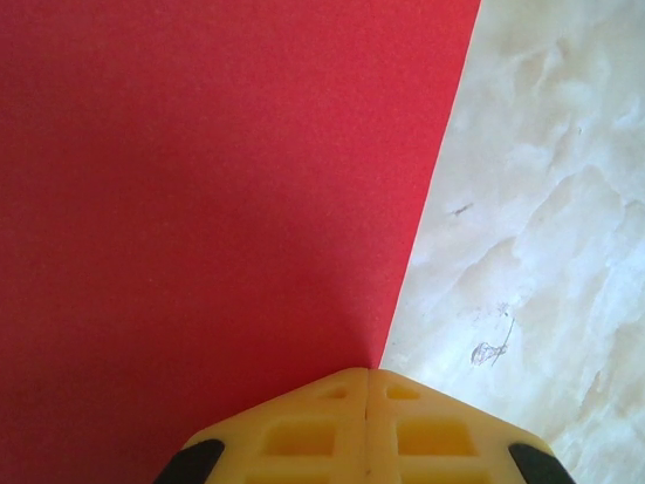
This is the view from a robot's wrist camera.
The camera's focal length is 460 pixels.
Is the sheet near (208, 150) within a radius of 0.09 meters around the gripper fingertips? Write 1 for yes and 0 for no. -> 1
